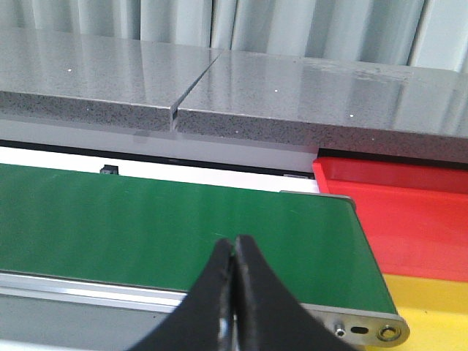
- Should a centred tool travel away from or towards the right side of the frame to grab the yellow tray located at (x=433, y=305)?
- towards
- Which side of the red tray located at (x=412, y=206) would you tap to send it away from the middle of the picture, right or left?
- left
- Sharing only one half of the picture, left or right, which half would mostly leave out the yellow tray located at (x=433, y=305)?
- left
